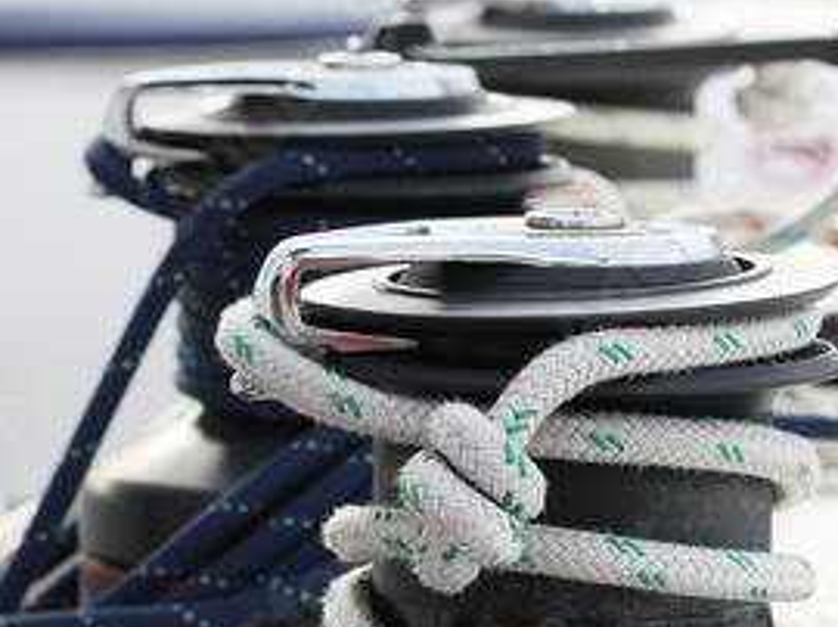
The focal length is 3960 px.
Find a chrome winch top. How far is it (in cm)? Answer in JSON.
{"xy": [516, 280], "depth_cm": 90.5}
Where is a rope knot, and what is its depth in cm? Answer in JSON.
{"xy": [470, 498], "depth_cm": 84.9}
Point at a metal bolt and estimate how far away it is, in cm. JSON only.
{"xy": [575, 218], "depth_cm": 93.3}
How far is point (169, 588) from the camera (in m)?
1.180
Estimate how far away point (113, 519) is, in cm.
122.0
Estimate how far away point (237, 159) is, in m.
1.184
